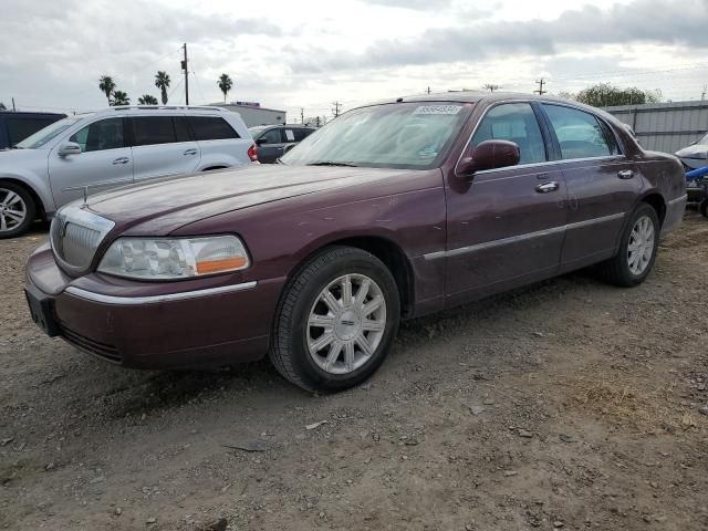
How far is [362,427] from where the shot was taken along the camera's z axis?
2867 millimetres

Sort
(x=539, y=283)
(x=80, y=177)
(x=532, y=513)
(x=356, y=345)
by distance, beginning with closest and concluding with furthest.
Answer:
1. (x=532, y=513)
2. (x=356, y=345)
3. (x=539, y=283)
4. (x=80, y=177)

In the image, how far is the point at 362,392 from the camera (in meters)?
3.21

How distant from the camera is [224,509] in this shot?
90.3 inches

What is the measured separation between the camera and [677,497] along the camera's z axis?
2.32m

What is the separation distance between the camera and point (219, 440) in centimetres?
279

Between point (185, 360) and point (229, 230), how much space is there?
2.02 ft

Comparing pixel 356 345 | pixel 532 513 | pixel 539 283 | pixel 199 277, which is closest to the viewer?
pixel 532 513

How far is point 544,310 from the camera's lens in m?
4.55

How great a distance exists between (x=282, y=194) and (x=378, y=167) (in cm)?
83

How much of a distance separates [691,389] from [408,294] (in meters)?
1.60

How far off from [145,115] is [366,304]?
672 centimetres

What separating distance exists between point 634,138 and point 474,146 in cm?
212

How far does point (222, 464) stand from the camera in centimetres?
260

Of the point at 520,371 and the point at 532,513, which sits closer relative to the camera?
the point at 532,513

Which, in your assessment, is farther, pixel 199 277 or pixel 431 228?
pixel 431 228

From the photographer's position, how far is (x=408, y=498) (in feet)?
7.66

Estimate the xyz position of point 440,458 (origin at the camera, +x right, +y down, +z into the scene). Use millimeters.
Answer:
(374, 832, 2592)

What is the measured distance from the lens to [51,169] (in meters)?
8.01

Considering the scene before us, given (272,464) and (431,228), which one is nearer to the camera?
(272,464)

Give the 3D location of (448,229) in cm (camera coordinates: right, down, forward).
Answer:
(54, -21, 346)

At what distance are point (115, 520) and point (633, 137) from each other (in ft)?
15.6

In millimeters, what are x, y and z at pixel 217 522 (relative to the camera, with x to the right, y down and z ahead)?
(-503, 947, 2215)
